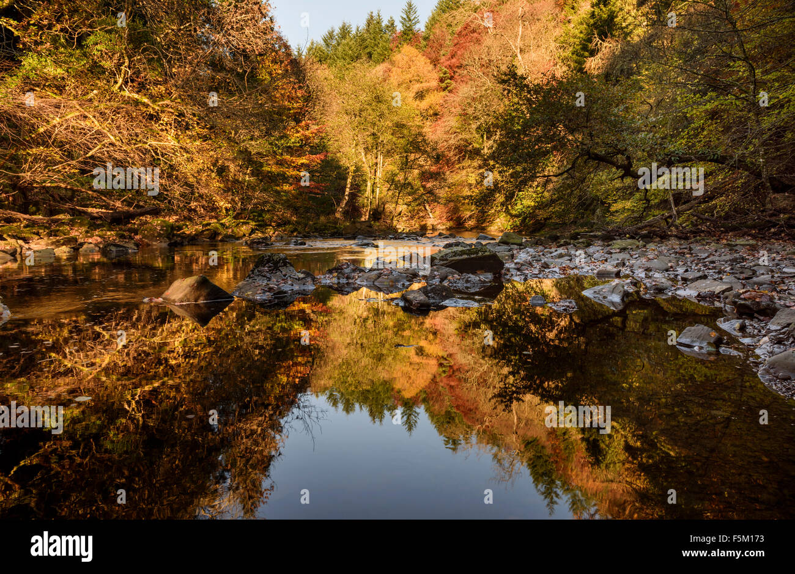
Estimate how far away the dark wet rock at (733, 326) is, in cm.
521.1
